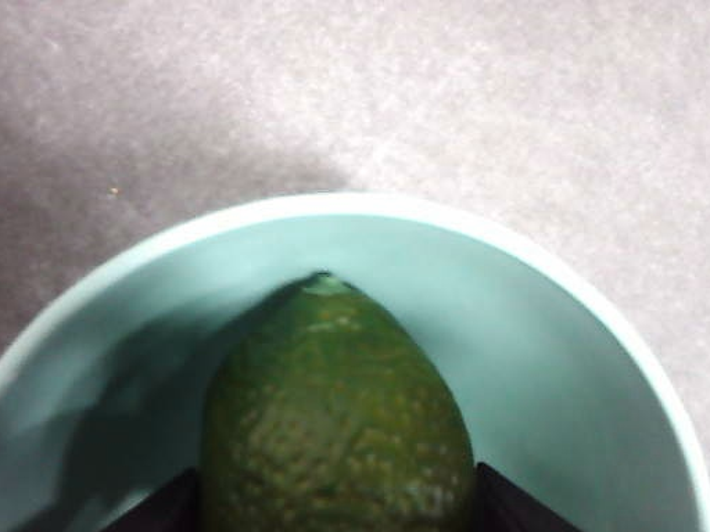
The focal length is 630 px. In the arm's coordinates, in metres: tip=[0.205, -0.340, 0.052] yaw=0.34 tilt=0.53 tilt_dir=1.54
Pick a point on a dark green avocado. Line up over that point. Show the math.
Dark green avocado: pixel (336, 473)
Where the gripper would land: (344, 484)
Offset right in the picture ≈ -0.008 m
Offset up in the picture ≈ 0.005 m
Picture right, in the arm's axes = (cos(yaw), sin(yaw)) = (cos(0.34), sin(0.34)) = (0.943, 0.333)
Picture up, in the arm's axes = (-sin(yaw), cos(yaw)) = (-0.333, 0.943)
Move = offset right × picture right + offset up × picture up = -0.008 × (0.943, 0.333) + 0.005 × (-0.333, 0.943) = (-0.009, 0.002) m
New position = tip + move = (0.205, -0.340) + (-0.009, 0.002) = (0.196, -0.338) m
Length of the move = √((-0.009)² + 0.002²) = 0.009 m
Lined up to begin with (within 0.02 m)? 0.009 < 0.02, so yes
